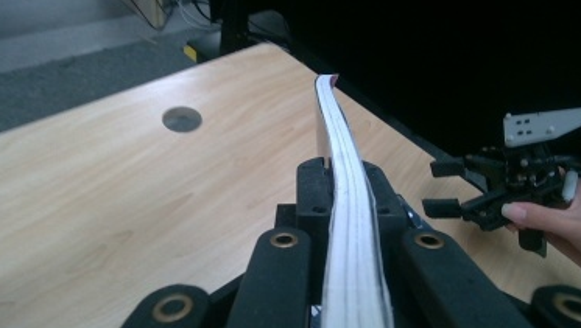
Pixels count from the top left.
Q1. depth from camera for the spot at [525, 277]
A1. 40.1 cm

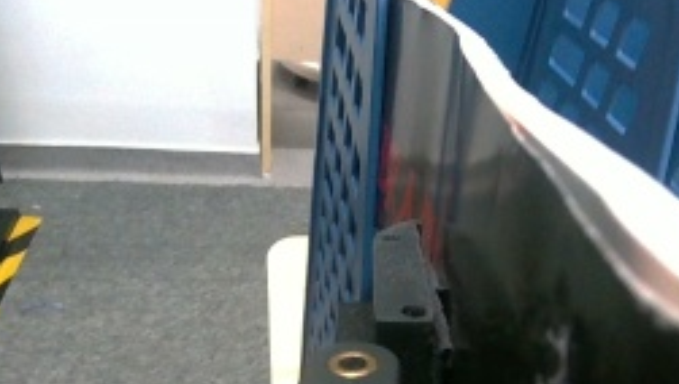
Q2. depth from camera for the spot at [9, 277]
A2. 124.1 cm

